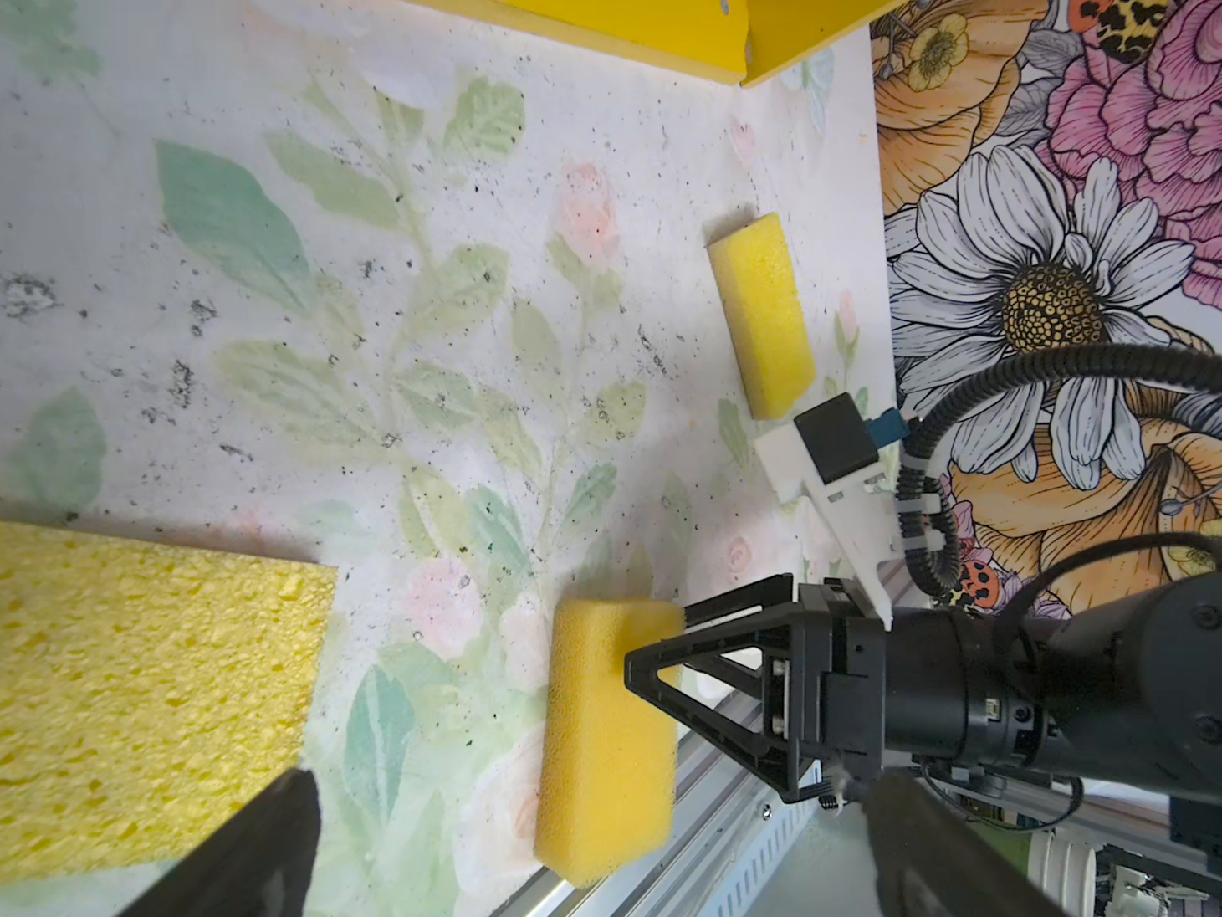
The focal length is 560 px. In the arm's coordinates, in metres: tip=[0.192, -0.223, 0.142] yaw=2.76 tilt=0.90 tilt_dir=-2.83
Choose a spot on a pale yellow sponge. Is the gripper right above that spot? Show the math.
Pale yellow sponge: at (61, 688)
Going straight down, the gripper lands at: (326, 671)
Offset right in the image ≈ -0.061 m
Offset up in the image ≈ 0.008 m (as if seen from straight overhead; perspective puts the point's pixel below the landing spot)
Image right, in the arm's axes = (cos(yaw), sin(yaw)) = (cos(2.76), sin(2.76)) = (-0.928, 0.372)
Image up, in the arm's axes = (-sin(yaw), cos(yaw)) = (-0.372, -0.928)
Move = offset right × image right + offset up × image up = -0.061 × (-0.928, 0.372) + 0.008 × (-0.372, -0.928) = (0.054, -0.030) m
Target = tip + move = (0.192, -0.223) + (0.054, -0.030) = (0.246, -0.253) m
Length of the move = √(0.054² + (-0.030)²) = 0.062 m
Lined up (within 0.02 m)? 0.062 ≥ 0.02, so no
